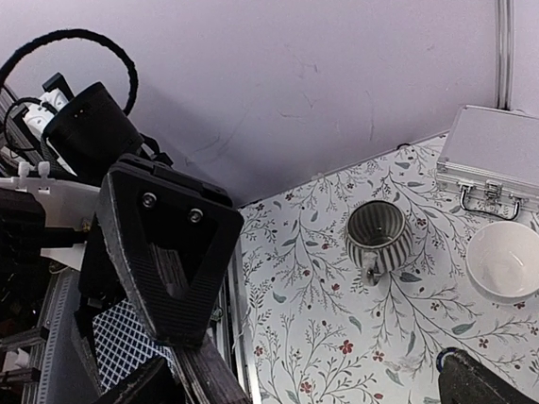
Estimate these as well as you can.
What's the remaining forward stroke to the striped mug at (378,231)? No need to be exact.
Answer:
It's 14 in.
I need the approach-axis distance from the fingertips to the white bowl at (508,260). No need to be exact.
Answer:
Approximately 10 in.
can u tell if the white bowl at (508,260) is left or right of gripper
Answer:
Going by the photo, right.
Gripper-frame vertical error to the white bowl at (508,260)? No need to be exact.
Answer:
The gripper's vertical error to the white bowl at (508,260), expressed in its own frame, is 5 in down.
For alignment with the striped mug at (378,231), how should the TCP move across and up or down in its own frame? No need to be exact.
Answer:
Aligning the claw with the striped mug at (378,231) in the end effector's frame takes 4 in right and 6 in down.
